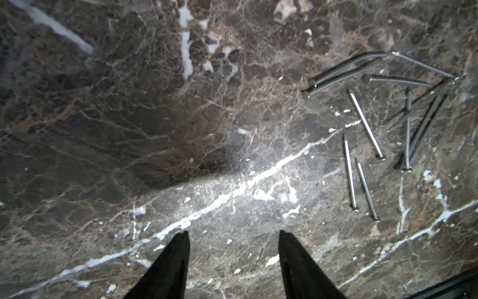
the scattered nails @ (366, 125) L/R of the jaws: Right
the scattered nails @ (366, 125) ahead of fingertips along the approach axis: 7.5 cm
